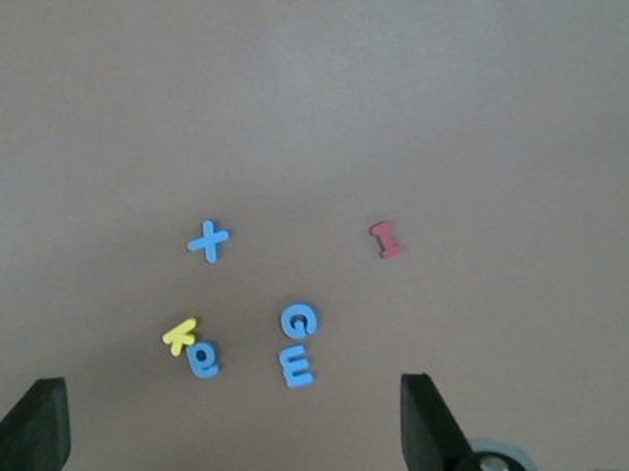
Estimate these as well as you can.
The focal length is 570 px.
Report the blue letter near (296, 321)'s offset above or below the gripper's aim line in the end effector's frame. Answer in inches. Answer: down by 4.3 inches
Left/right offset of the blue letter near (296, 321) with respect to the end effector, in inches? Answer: right by 1.4 inches
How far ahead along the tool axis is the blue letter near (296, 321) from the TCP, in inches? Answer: ~13.2 inches
